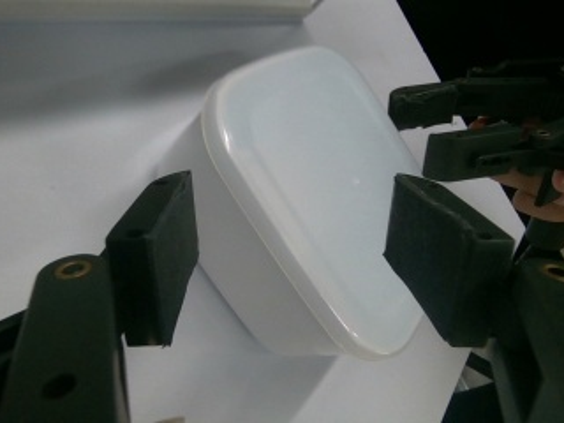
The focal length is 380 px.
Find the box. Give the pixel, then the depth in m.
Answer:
(316, 177), 0.146 m

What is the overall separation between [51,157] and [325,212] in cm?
10.8

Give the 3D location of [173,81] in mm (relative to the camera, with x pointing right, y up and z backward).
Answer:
(-57, 68, -197)

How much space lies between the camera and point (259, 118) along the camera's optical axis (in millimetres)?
135

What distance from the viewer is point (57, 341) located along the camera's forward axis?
5.4 cm

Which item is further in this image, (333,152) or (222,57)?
(222,57)

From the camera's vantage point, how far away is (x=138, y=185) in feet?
0.541

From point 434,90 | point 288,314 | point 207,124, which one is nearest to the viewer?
point 207,124

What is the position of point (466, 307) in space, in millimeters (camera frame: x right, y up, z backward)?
(37, -19, -77)

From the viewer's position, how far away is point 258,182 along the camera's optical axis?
0.406 ft

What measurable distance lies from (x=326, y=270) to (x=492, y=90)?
0.535 ft

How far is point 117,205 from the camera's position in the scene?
15.6 centimetres

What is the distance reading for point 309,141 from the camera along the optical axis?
5.93 inches

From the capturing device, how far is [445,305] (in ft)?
0.265

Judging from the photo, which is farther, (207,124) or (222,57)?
(222,57)

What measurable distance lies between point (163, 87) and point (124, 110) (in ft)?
0.093

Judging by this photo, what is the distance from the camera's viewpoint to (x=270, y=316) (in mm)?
157

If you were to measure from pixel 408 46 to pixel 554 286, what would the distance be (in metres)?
0.445
